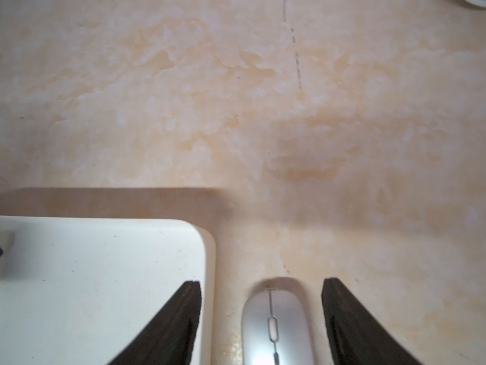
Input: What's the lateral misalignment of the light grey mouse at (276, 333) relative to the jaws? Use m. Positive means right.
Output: +0.014
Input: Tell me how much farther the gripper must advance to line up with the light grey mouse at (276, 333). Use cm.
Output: 3.2
